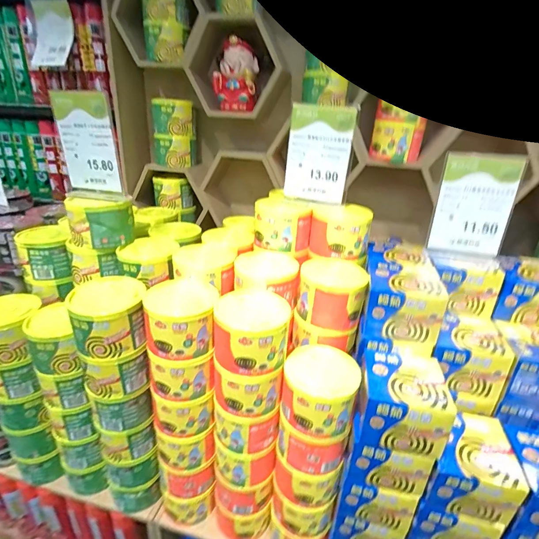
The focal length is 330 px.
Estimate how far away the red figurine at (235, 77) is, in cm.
98.4
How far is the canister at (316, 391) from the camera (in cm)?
64.6
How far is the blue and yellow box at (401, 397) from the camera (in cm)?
60.4
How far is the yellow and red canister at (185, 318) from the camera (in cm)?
66.2
